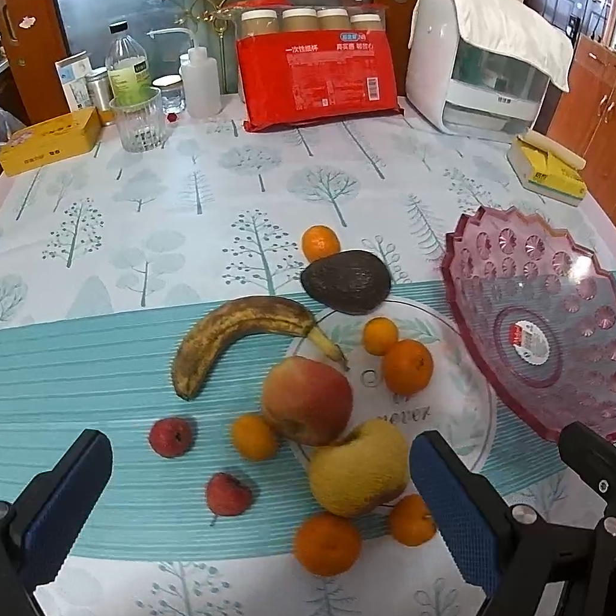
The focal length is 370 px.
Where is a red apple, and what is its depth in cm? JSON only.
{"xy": [306, 399], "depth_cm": 24.1}
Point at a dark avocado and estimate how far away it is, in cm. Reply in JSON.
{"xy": [353, 280], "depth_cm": 30.3}
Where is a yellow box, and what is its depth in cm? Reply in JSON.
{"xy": [66, 136], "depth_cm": 49.2}
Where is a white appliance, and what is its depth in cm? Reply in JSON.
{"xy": [484, 60], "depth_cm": 39.5}
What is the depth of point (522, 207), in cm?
43.0
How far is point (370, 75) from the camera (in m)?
0.483
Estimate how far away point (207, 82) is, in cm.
51.2
